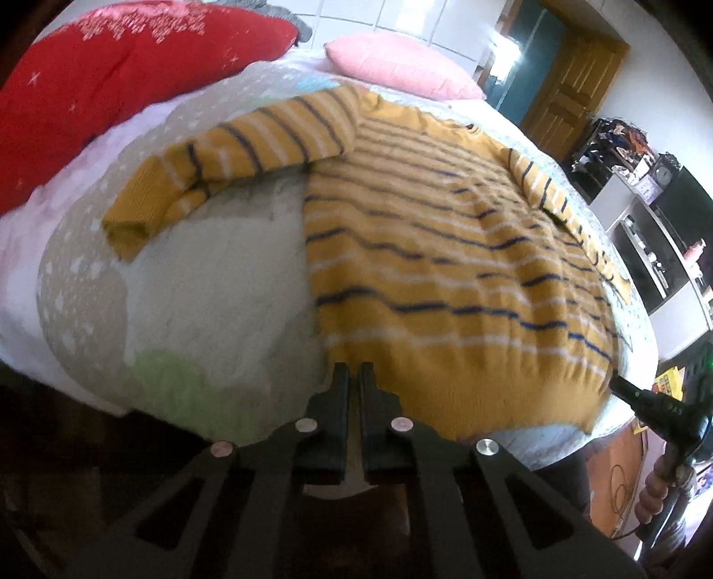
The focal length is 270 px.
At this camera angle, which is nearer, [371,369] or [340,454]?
[340,454]

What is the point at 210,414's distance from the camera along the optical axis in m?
0.103

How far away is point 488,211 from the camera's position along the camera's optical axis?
0.227 m

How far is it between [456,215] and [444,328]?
0.128 meters

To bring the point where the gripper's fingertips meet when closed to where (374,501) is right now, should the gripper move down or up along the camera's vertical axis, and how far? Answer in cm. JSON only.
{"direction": "down", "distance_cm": 5.9}

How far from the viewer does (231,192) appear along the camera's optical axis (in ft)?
0.580

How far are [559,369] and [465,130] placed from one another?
43.5 centimetres

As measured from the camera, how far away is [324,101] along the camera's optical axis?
0.666 ft

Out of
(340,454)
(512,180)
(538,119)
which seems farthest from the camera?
(538,119)

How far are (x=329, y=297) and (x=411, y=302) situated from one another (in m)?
0.045

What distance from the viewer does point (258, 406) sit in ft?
0.366

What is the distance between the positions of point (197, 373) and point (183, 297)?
0.043m

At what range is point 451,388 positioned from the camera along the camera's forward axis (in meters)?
0.130

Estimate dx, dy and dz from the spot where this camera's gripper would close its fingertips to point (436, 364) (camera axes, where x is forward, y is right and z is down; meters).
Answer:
(0.003, 0.043, -0.001)

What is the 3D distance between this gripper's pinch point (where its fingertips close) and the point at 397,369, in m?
0.022

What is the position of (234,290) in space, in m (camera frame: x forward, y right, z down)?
(0.137, -0.064, -0.004)

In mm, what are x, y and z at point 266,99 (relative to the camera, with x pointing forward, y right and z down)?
(320, -132, -302)

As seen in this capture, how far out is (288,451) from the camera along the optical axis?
2.53 inches

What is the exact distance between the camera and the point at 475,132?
0.410m

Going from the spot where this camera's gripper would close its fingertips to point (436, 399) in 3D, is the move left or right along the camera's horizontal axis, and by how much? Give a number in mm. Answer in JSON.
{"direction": "right", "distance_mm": 42}

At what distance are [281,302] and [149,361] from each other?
0.257ft

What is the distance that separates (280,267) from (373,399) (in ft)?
0.307

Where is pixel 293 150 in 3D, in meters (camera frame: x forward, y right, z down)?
(0.177, -0.044, -0.109)

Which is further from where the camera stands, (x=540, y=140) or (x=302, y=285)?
(x=540, y=140)

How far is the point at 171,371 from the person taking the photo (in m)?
0.108

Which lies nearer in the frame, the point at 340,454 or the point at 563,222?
the point at 340,454

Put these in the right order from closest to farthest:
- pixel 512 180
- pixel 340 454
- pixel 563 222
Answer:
pixel 340 454
pixel 563 222
pixel 512 180
